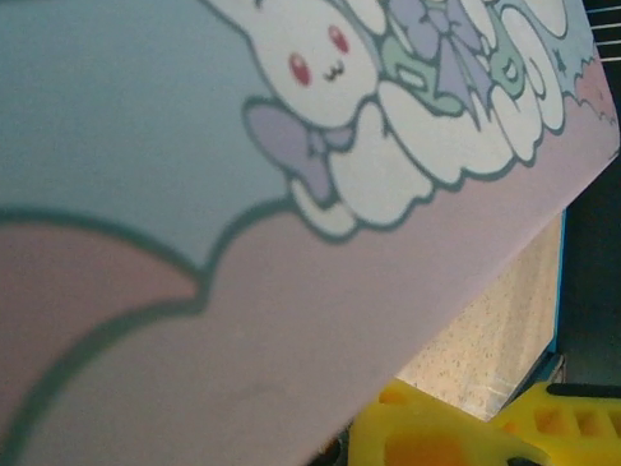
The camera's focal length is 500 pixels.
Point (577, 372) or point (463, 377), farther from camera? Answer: point (577, 372)
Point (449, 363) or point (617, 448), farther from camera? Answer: point (449, 363)
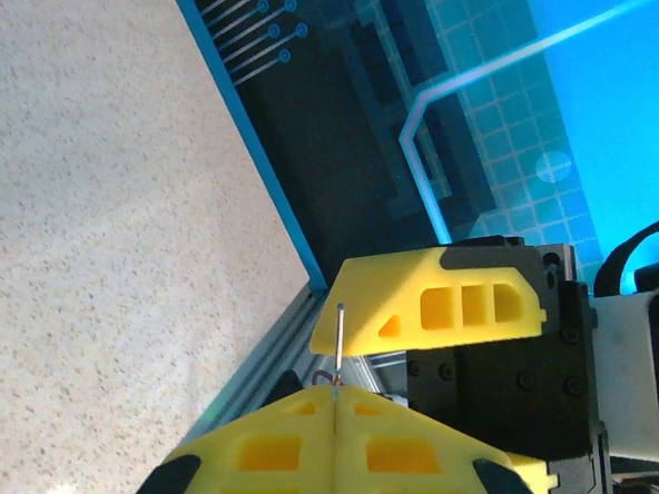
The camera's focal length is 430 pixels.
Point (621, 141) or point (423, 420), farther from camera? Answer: point (621, 141)
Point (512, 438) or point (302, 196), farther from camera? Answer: point (302, 196)
